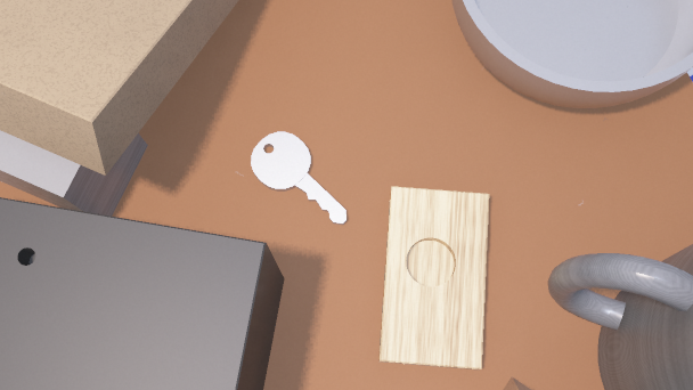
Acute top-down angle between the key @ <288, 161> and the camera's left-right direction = 35 degrees
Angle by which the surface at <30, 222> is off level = 0 degrees
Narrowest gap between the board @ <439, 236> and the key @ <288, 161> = 16mm
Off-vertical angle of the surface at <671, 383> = 2 degrees
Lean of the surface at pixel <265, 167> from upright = 90 degrees
